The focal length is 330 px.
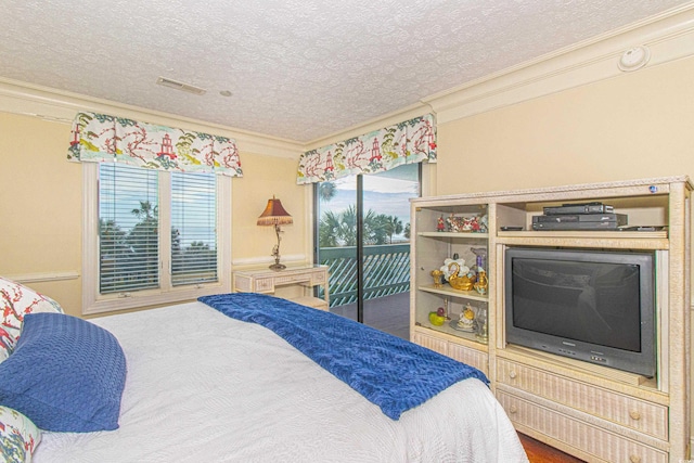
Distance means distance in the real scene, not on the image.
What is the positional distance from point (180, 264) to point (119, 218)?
735 mm

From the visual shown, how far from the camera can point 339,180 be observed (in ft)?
13.8

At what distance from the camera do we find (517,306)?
2092 mm

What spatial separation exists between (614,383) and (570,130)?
5.17ft

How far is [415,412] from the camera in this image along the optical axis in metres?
1.06

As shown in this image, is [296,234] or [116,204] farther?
[296,234]

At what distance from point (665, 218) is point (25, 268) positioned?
15.1ft

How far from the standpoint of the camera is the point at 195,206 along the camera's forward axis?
3680mm

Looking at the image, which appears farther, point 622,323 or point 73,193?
point 73,193

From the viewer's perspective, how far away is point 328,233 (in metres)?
4.38

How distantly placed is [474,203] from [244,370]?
1.82m

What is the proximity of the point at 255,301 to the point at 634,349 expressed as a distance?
7.41 ft

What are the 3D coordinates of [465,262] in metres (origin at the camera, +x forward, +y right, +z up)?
(2.75, 1.00, -0.27)

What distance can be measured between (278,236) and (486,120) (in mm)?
2781

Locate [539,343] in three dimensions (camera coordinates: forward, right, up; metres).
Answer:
(2.00, 1.18, -0.68)

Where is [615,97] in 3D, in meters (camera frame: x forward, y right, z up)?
(2.05, 1.69, 0.85)

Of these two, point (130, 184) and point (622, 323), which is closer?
point (622, 323)

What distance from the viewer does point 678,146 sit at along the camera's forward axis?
185cm

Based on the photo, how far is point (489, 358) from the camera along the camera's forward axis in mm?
2178

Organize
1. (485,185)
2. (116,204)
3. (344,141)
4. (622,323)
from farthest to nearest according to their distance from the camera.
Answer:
(344,141)
(116,204)
(485,185)
(622,323)

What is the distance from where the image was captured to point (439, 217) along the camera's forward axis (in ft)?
9.35

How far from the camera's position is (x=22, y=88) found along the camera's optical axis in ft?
8.69

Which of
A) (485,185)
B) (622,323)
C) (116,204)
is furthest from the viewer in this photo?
(116,204)
